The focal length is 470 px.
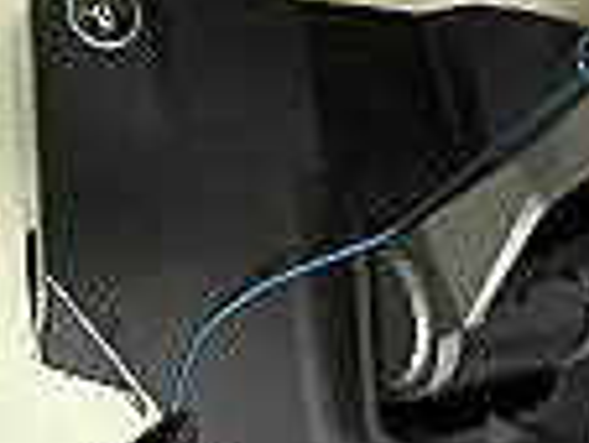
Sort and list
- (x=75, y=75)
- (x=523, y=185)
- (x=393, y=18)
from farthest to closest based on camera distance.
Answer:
(x=393, y=18) → (x=75, y=75) → (x=523, y=185)

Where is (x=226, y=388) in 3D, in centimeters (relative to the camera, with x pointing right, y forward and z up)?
(-5.1, 34.9, -12.5)

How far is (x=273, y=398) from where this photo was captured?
35.9cm

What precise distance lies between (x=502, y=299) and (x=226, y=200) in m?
0.21

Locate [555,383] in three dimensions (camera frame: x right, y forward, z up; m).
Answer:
(0.236, 0.442, -0.147)

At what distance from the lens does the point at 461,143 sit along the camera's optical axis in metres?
0.52

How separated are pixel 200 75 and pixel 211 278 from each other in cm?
16.7

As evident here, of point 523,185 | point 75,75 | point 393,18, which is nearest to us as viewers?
point 523,185

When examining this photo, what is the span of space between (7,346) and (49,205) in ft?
1.15

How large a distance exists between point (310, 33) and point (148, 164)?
226 mm

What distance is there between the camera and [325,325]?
370mm

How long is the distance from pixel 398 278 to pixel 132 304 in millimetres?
191

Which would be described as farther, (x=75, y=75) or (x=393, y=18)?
(x=393, y=18)

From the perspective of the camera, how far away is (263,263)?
37.3 centimetres

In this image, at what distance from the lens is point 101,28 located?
35.0 cm

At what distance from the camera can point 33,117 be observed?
0.34 metres

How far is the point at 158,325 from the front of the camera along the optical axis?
1.113ft

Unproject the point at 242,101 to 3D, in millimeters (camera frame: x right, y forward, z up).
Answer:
(-44, 394, 100)

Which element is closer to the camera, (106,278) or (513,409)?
(106,278)

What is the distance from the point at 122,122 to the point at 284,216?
14.6 centimetres

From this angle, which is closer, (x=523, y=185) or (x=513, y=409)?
(x=523, y=185)

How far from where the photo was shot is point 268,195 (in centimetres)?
38.5

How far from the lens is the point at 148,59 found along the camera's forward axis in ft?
1.22
